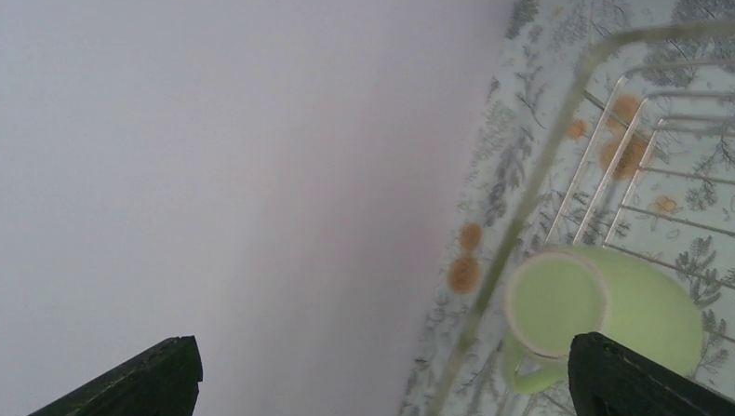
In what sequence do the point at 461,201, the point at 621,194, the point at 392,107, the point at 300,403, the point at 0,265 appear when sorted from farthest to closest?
1. the point at 461,201
2. the point at 392,107
3. the point at 300,403
4. the point at 621,194
5. the point at 0,265

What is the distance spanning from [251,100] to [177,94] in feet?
0.170

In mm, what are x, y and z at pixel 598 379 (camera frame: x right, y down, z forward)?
(47, 35, 80)

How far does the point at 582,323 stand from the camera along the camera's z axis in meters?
0.188

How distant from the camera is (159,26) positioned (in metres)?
0.265

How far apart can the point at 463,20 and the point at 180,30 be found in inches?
11.38

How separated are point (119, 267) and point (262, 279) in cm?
10.0

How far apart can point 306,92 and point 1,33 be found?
18.5cm

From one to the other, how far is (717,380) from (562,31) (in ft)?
1.080

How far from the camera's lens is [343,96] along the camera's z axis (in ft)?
1.152

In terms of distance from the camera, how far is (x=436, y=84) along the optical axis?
41.5 cm

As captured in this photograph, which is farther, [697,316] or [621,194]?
[621,194]

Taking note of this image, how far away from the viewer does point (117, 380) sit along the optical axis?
0.231ft

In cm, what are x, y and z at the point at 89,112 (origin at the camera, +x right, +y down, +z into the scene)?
(-17.0, -5.8, 24.7)

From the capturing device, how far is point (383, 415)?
411mm

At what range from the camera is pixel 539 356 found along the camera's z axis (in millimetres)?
199

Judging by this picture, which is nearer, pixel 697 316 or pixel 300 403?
pixel 697 316

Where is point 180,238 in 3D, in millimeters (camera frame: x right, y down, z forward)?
(-131, 22, 283)

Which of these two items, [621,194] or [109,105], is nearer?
[109,105]

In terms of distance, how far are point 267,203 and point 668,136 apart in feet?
1.024

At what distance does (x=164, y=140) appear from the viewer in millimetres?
272

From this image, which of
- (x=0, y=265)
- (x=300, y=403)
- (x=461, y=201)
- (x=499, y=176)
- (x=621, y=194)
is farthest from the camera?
(x=461, y=201)

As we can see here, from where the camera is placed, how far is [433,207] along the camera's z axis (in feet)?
1.394
